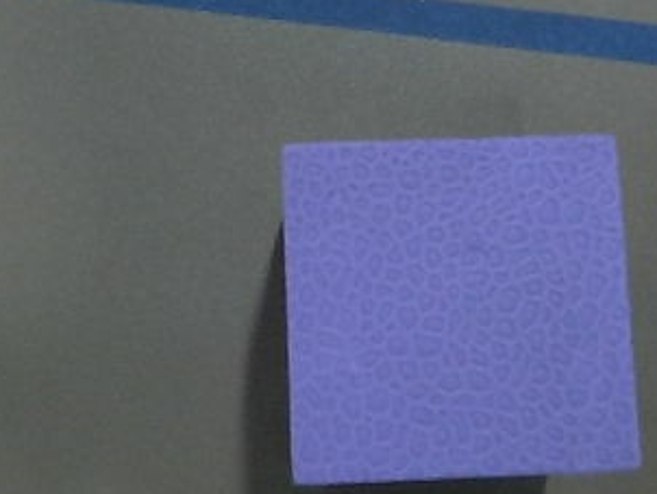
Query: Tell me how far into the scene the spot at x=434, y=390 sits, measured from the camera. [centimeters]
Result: 17.5 cm
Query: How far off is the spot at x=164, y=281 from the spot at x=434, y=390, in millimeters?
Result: 85 mm
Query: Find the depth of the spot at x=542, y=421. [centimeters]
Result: 17.5 cm
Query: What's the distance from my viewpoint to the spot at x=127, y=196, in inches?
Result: 9.4 in
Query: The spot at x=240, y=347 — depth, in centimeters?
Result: 23.5 cm
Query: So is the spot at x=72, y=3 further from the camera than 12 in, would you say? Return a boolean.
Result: false
